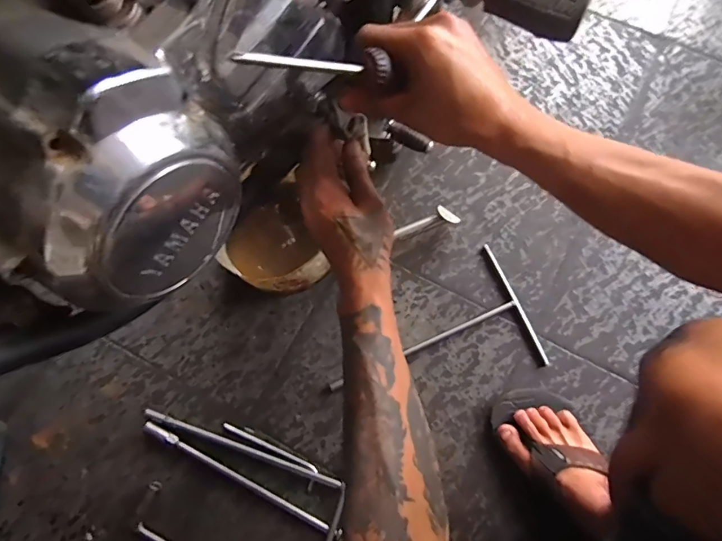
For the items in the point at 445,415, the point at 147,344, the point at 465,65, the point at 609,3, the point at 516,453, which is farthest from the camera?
the point at 609,3

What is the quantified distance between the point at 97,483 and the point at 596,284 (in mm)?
747

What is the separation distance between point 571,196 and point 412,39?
15.4 centimetres

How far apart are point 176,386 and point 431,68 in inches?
22.08

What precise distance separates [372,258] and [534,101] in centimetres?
54.2

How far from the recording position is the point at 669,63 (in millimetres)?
699

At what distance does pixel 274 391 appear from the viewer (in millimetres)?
630

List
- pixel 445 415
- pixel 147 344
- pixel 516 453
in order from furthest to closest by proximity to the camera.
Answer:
pixel 147 344
pixel 445 415
pixel 516 453

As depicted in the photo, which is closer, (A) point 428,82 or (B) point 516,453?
(A) point 428,82

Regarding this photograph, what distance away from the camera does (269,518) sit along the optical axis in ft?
1.925

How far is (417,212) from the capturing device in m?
0.678

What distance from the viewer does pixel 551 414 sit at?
54.9 centimetres

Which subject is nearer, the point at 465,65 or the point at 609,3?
the point at 465,65

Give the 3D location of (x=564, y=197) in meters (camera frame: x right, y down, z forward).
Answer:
(0.151, -0.054, 0.305)

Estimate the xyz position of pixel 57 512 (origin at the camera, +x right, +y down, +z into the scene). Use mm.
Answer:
(-399, 323, 627)

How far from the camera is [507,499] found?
0.547 meters

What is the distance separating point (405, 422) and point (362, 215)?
0.537ft

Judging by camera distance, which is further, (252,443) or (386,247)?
(252,443)

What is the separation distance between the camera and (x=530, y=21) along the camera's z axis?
36.4cm

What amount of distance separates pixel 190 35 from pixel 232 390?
0.499 metres

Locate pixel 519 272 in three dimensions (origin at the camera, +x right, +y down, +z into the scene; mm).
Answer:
(240, 3, 626)

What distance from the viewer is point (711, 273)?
0.277 m

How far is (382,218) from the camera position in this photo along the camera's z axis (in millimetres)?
354
